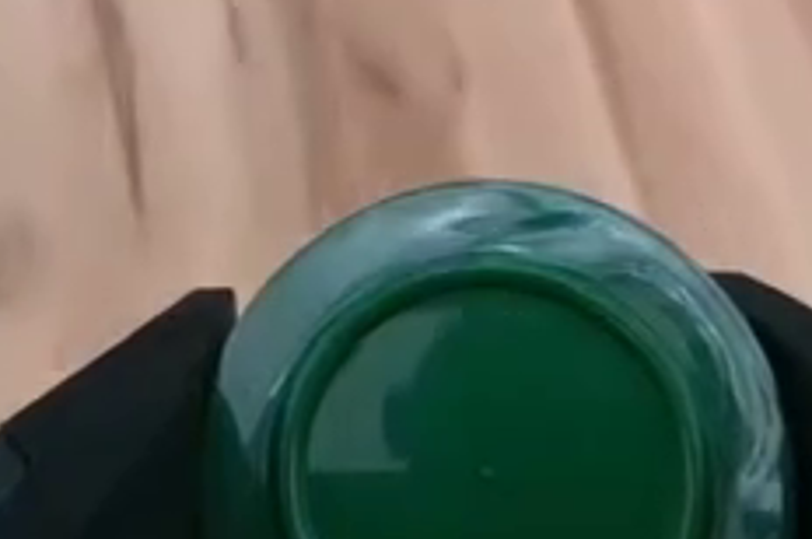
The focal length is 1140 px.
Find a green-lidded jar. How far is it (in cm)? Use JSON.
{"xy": [502, 505], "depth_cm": 7.7}
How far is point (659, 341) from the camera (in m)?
0.079
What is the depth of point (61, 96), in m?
0.356
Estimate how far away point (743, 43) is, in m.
0.404
